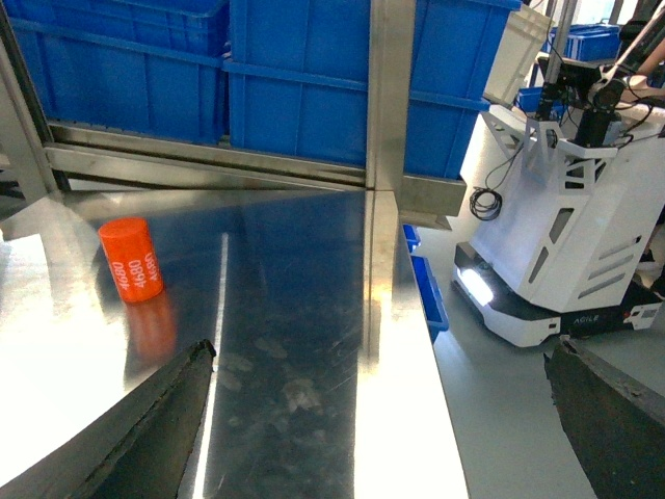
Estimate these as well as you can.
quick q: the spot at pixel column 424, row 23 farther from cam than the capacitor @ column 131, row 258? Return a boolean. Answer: true
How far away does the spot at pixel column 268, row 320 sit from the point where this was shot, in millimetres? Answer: 437 mm
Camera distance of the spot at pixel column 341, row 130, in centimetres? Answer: 78.0 cm
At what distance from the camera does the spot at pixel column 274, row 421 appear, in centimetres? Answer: 32.7 cm
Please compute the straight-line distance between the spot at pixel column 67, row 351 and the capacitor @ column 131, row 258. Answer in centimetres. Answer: 10.5 cm
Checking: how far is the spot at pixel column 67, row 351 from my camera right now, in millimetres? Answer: 391 mm
